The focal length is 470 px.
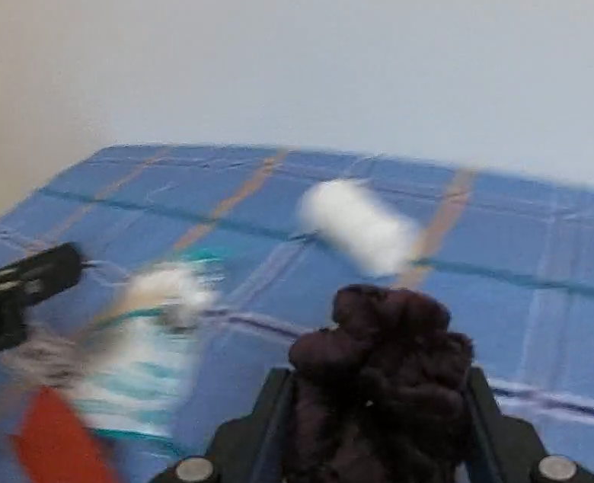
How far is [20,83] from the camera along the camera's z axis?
2.027ft

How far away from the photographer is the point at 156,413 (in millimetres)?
186

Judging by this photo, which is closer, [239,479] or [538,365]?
[239,479]

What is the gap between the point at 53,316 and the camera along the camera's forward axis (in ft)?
0.891

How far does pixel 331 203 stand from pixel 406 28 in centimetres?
14.9

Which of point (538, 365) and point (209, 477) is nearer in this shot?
point (209, 477)

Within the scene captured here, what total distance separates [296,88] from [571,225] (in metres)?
0.249

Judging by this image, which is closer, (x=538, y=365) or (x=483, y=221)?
(x=538, y=365)

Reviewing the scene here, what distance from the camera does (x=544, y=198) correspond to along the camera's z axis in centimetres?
27.9

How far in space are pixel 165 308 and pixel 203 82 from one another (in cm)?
28.8

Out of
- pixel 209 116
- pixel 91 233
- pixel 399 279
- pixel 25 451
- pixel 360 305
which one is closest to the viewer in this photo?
pixel 360 305

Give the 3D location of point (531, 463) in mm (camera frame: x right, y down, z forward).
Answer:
(41, 40, 69)

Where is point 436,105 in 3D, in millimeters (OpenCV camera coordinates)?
(103, -104, 330)

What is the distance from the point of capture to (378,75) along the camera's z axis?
341 mm

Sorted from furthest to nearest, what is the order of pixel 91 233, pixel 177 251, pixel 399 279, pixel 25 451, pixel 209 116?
1. pixel 209 116
2. pixel 91 233
3. pixel 177 251
4. pixel 399 279
5. pixel 25 451

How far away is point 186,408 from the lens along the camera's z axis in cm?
19.6

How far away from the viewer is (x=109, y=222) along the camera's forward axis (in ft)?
1.210

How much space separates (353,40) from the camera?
33.6 cm

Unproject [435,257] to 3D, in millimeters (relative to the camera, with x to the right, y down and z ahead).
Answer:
(76, 8, 249)

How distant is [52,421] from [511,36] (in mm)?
347

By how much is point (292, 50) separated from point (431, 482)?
13.91 inches

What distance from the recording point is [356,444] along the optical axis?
0.094 m

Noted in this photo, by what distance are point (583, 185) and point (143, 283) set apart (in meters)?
0.300
